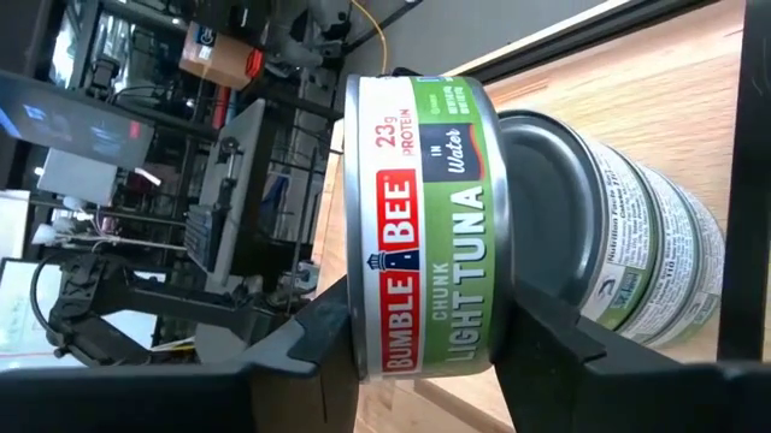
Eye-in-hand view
A ruler laid along the Bumble Bee tin seen at (422, 229) would read about three inches.
